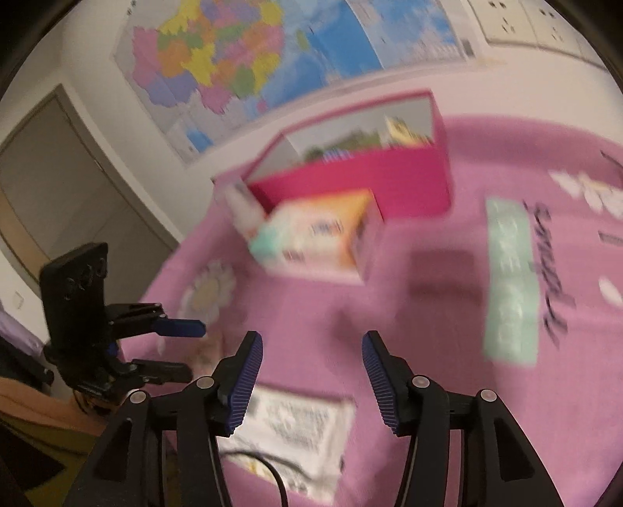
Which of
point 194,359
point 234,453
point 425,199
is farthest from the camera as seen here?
point 194,359

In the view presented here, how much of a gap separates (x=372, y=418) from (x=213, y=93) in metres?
0.68

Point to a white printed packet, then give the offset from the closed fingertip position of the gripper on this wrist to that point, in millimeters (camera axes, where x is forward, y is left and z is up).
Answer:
(296,432), offset (23, 14, -82)

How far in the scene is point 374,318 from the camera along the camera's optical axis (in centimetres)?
20.1

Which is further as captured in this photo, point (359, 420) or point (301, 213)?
point (301, 213)

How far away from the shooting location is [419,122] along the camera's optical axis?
0.28 metres

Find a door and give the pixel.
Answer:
(58, 195)

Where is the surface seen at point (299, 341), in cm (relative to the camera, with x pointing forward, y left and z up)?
(22.2, 1.3, -6.3)

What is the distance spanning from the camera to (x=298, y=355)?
8.34 inches

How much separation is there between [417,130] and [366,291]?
27.3 centimetres

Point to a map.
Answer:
(234, 58)

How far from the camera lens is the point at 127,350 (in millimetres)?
385

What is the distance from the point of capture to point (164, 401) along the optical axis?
2.58 inches

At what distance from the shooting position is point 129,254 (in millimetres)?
1152

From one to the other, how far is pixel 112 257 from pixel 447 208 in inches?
62.37

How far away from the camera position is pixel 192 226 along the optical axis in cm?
122.3

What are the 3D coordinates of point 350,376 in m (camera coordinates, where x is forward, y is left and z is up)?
(0.176, -0.030, -0.080)

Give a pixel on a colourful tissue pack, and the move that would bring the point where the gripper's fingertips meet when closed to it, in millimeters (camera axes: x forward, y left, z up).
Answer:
(315, 238), offset (89, -1, 70)

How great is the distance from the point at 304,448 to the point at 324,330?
0.354 ft

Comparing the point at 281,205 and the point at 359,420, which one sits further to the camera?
the point at 281,205

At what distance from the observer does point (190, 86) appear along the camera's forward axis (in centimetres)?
42.1
